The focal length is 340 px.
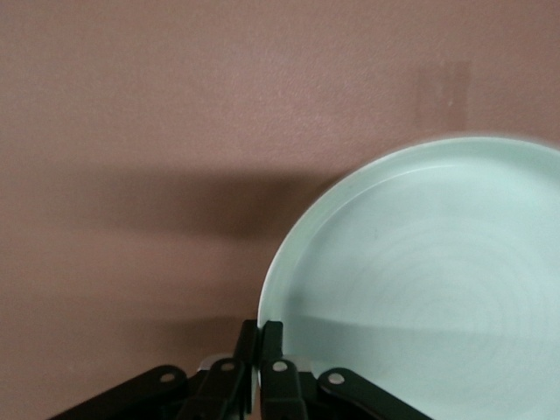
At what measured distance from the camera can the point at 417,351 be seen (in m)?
0.16

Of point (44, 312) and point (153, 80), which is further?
point (44, 312)

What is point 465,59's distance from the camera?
0.471 feet

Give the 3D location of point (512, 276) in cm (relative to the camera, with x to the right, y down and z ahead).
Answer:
(10.5, 2.9, 15.4)

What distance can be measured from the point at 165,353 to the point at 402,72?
6.86 inches

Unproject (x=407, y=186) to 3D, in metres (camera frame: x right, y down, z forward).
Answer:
(0.055, -0.012, 0.148)

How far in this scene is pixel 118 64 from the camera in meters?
0.14

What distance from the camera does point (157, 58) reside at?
145mm

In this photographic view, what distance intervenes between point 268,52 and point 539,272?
156 mm

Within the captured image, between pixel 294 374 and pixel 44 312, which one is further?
pixel 44 312

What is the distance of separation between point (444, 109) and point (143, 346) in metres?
0.18

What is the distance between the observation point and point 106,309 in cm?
16.7

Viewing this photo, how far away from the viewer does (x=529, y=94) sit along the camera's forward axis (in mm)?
146

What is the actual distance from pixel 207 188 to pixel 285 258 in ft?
0.16

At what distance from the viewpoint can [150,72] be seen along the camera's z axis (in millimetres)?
146

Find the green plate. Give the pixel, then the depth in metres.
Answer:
(421, 288), 0.158 metres

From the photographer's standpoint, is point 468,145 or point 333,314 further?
point 333,314

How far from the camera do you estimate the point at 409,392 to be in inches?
6.53
